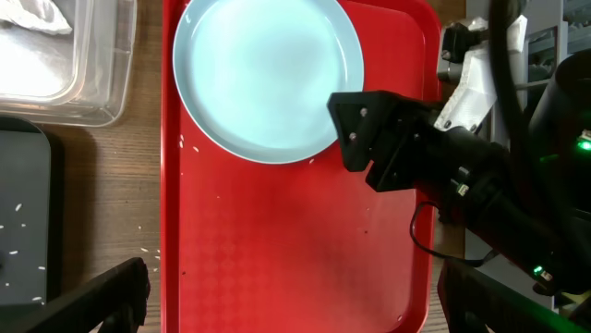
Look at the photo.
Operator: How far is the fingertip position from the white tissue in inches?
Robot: 11.1
